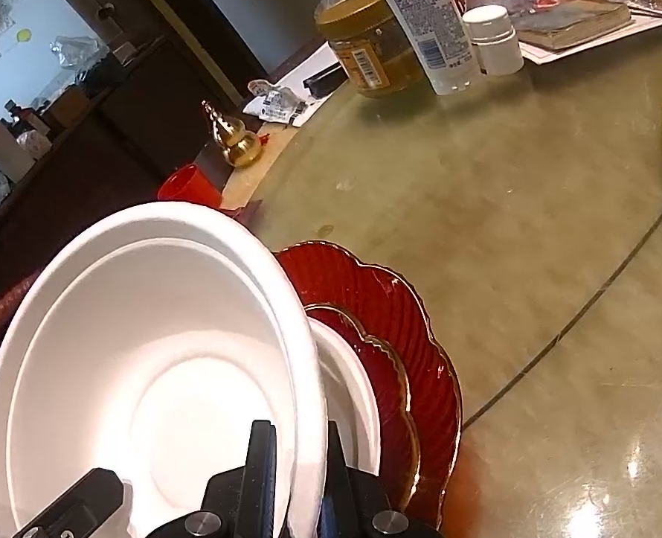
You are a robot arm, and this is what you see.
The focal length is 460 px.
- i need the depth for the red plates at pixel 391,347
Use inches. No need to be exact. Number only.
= 6
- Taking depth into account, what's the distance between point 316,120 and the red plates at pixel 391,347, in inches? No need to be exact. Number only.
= 14
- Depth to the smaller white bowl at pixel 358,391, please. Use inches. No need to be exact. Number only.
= 6
